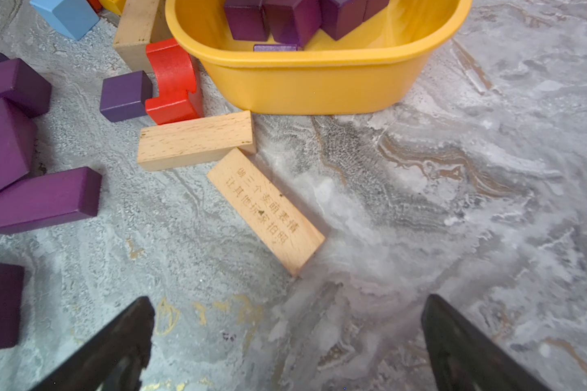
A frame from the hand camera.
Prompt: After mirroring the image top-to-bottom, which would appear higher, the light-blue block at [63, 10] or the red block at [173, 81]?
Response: the red block

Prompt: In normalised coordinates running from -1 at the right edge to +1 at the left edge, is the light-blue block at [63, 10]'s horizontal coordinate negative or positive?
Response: positive

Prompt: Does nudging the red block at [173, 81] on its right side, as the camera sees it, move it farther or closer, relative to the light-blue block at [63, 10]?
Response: closer

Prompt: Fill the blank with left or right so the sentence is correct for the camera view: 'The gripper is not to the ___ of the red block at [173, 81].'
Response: left

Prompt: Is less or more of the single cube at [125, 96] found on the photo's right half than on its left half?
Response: less

